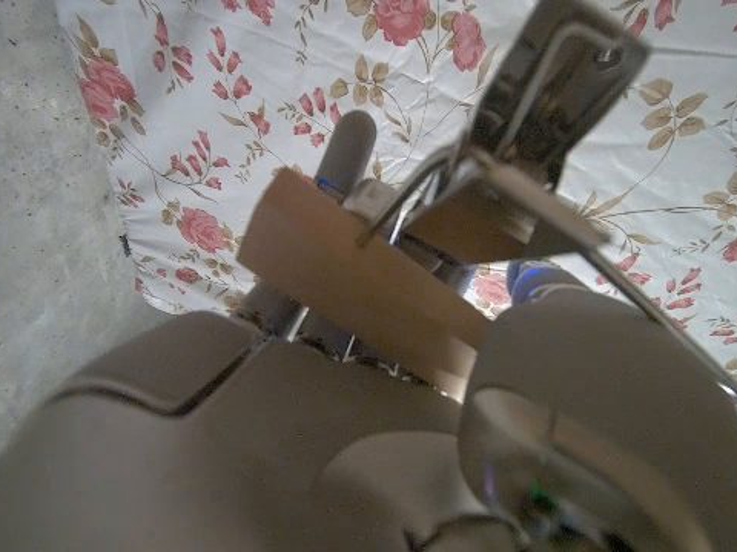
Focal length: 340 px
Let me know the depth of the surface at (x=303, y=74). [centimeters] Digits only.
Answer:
37.9
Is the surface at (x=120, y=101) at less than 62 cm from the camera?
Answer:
yep
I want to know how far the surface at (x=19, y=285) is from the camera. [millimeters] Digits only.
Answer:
640
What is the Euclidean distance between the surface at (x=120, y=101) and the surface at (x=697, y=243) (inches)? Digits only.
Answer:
28.5
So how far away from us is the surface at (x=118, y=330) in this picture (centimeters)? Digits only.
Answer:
102.8
